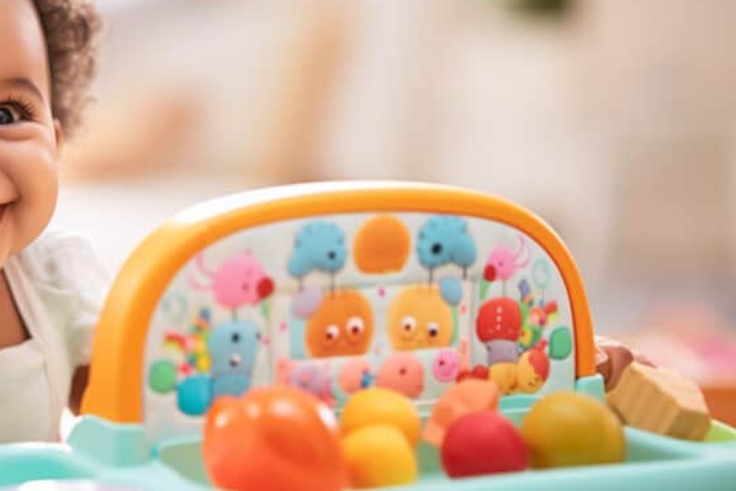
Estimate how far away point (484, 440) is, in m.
1.159
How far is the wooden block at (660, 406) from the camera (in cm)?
121.4
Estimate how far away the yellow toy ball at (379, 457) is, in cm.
114.3
